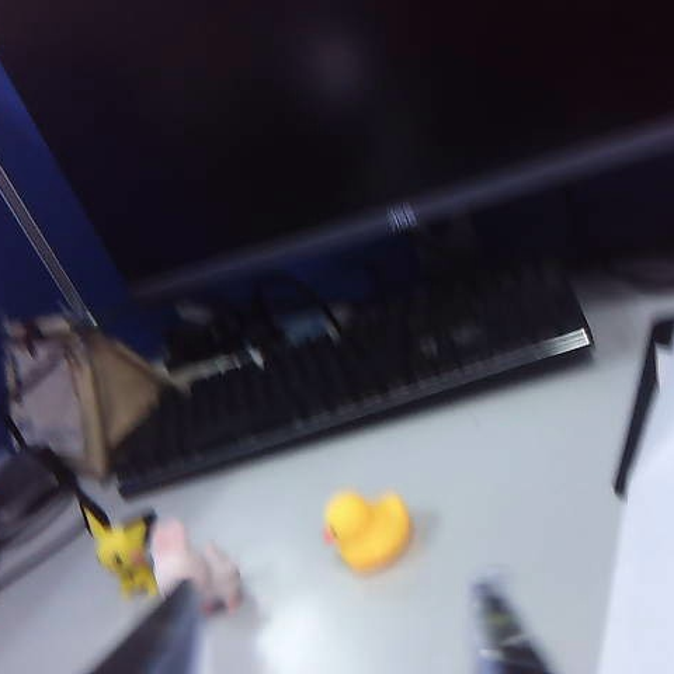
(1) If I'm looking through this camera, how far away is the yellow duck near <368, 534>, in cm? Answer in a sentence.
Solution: Looking through the camera, the yellow duck near <368, 534> is about 38.1 cm away.
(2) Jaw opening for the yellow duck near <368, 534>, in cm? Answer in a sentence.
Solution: To fit around the yellow duck near <368, 534>, the fingers should spread 5.2 cm.
